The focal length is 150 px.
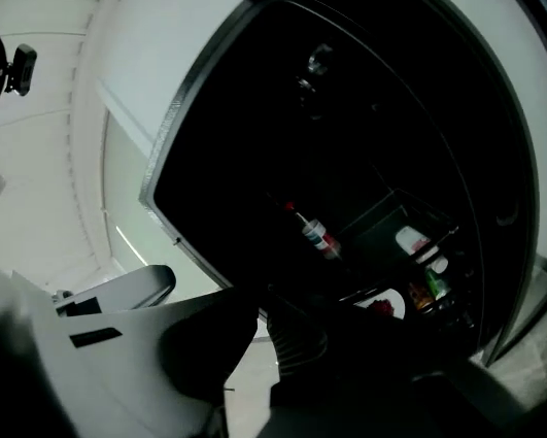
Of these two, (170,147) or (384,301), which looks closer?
(170,147)

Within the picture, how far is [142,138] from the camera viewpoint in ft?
1.953

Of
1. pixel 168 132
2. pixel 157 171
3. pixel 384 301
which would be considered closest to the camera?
pixel 168 132

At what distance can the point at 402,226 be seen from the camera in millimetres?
403

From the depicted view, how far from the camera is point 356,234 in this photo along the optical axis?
0.452 meters

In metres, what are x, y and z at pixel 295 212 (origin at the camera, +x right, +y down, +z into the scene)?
(0.062, -0.017, 0.444)

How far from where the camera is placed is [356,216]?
0.433m

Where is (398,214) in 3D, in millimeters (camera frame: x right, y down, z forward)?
(364, -7, 394)

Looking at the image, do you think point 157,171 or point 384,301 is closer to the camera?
point 157,171

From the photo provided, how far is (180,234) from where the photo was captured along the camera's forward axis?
0.220 metres

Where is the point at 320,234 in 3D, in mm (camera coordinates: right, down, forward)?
(134, 44, 433)

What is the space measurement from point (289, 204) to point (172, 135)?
1.098 feet

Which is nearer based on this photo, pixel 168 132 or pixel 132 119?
pixel 168 132

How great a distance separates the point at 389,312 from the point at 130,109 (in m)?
1.403

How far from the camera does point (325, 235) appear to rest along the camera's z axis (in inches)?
17.23

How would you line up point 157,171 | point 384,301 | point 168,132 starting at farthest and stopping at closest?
point 384,301 > point 157,171 > point 168,132

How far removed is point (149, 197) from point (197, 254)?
0.398 ft

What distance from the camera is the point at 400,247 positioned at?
16.70 inches

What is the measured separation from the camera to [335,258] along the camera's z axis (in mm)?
459

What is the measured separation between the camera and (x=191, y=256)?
0.766 ft

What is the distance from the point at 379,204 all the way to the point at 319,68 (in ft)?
1.284

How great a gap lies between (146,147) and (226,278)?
834 mm

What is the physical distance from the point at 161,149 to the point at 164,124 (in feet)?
0.112
